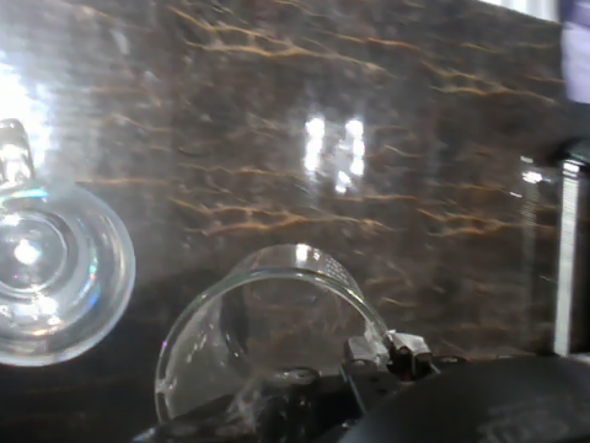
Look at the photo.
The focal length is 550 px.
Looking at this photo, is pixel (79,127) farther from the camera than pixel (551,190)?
no
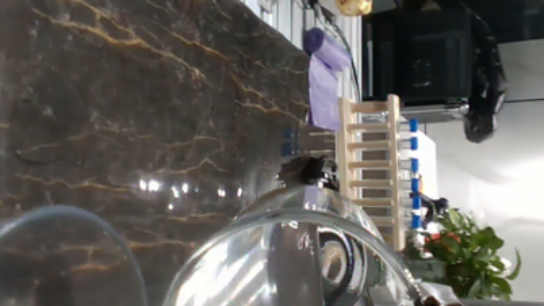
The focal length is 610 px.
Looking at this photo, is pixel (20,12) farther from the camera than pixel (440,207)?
no
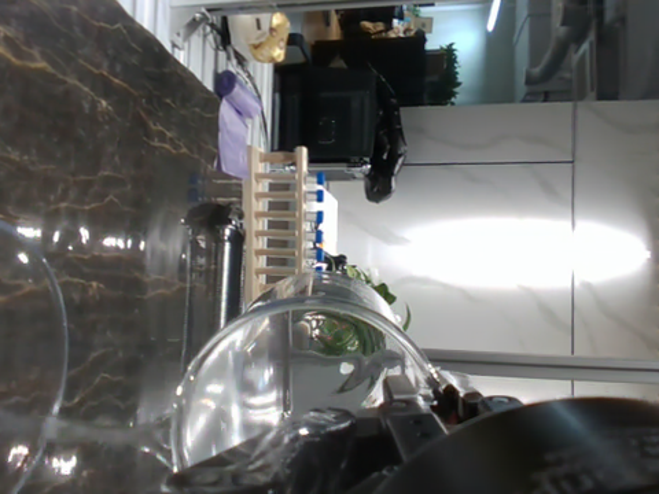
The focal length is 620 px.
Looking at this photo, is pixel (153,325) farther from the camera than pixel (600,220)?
no
